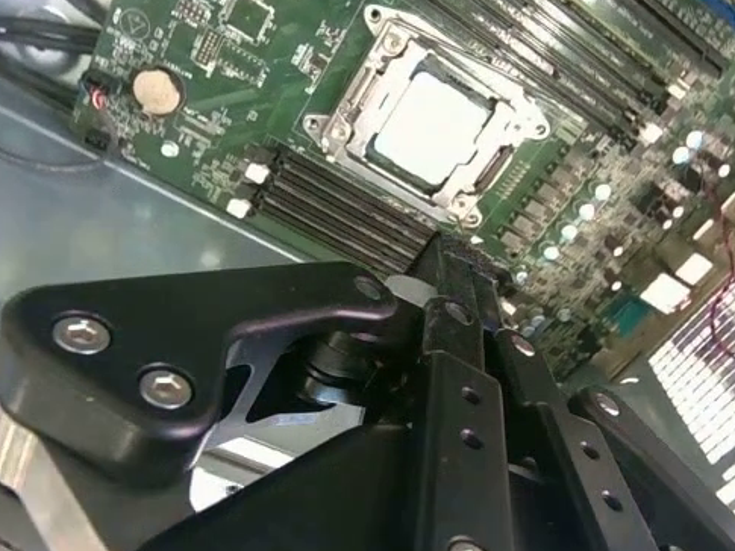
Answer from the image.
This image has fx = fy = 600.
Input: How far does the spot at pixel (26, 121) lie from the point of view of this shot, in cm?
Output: 29cm
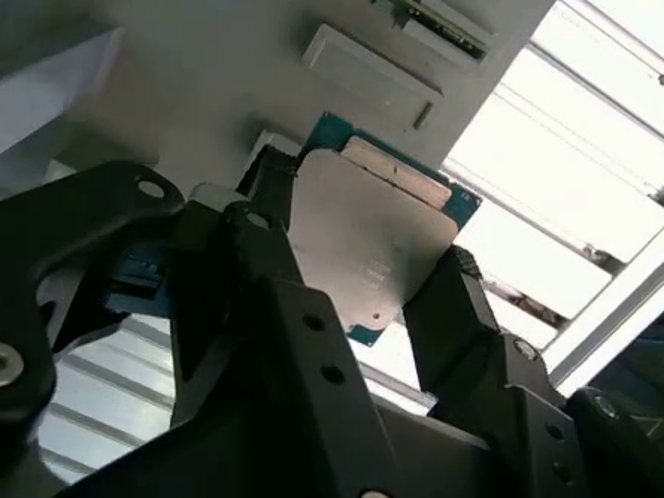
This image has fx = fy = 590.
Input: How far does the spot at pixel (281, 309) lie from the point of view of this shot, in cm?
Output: 9cm
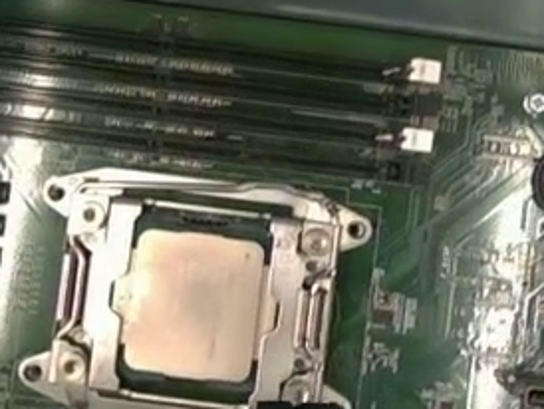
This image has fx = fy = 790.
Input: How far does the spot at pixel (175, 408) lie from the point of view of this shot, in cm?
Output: 25cm
